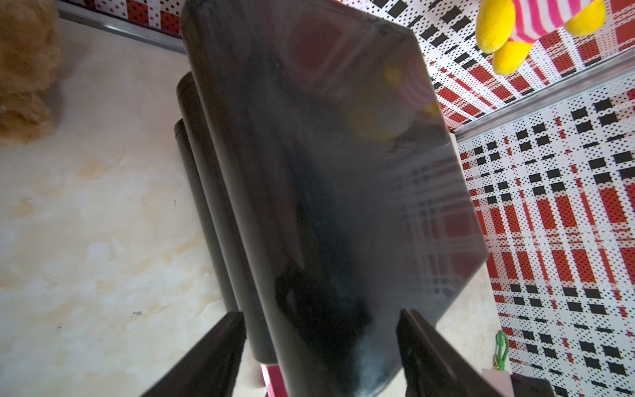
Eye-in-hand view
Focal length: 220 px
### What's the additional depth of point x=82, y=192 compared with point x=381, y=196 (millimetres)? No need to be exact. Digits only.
59

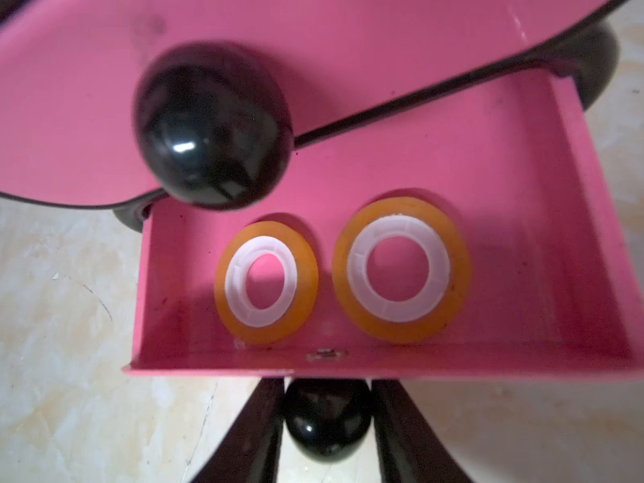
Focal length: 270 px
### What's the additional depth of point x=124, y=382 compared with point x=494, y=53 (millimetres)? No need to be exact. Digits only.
109

